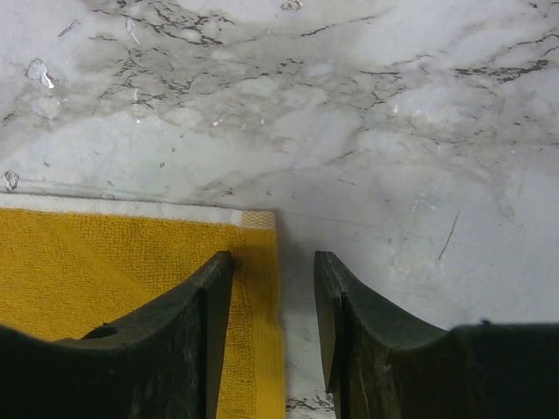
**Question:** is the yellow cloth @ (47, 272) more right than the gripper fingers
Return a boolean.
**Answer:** False

